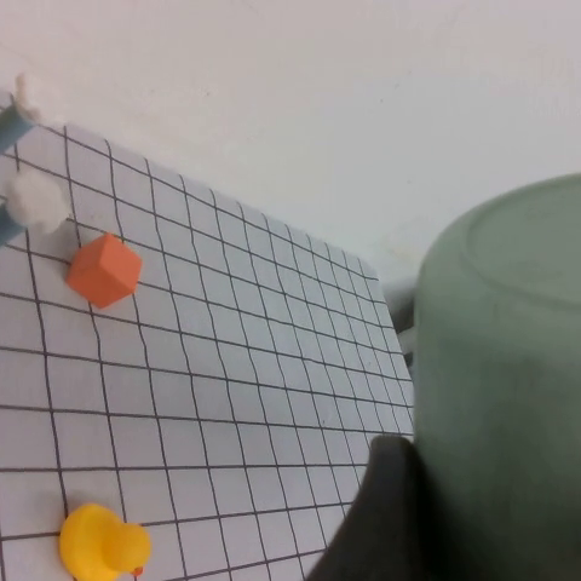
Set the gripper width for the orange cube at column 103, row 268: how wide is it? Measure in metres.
0.039 metres
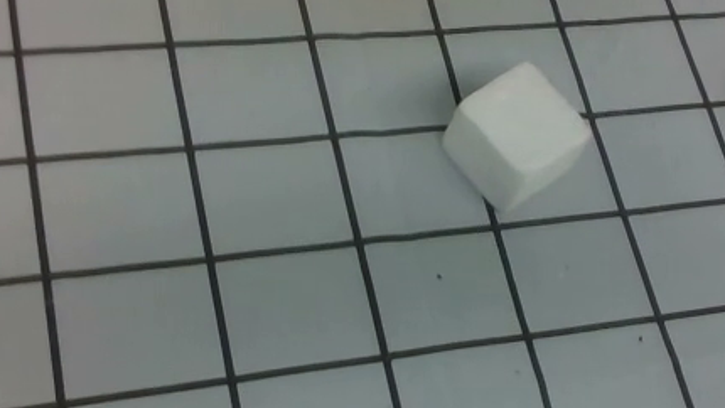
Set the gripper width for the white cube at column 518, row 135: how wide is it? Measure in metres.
0.043 metres
